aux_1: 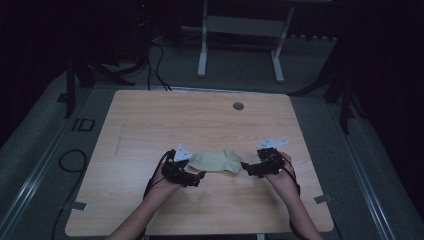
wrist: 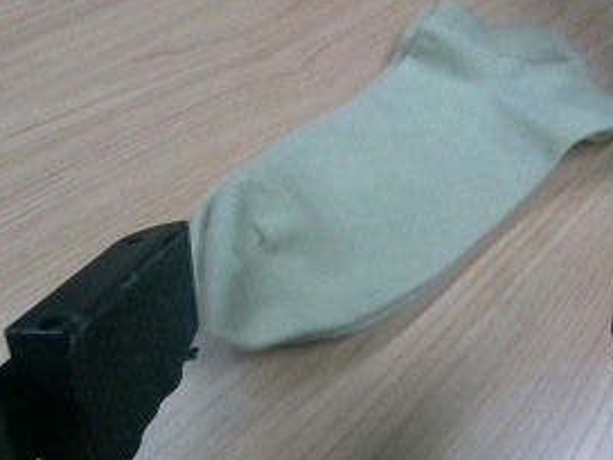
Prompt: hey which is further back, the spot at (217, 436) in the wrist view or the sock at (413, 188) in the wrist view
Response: The sock at (413, 188) in the wrist view.

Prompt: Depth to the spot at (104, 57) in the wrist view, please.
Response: 217 millimetres.

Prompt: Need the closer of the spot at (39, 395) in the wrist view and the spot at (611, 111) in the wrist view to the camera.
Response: The spot at (39, 395) in the wrist view.

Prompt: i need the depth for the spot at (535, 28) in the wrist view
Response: 211 millimetres.

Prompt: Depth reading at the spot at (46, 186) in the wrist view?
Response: 180 millimetres.

